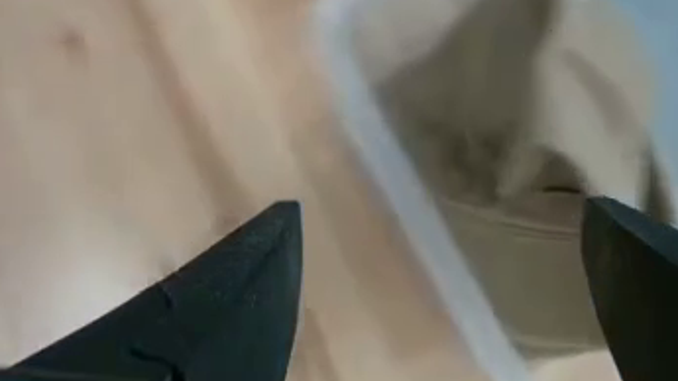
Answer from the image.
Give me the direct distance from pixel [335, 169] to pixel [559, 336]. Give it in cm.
15.9 centimeters
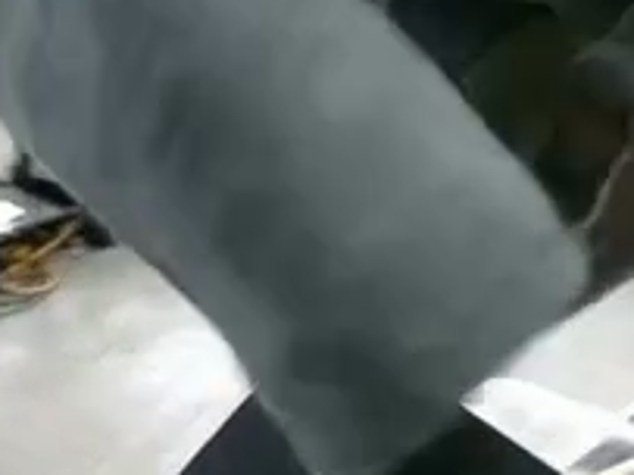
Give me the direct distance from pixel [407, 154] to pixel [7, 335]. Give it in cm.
300.8 centimeters
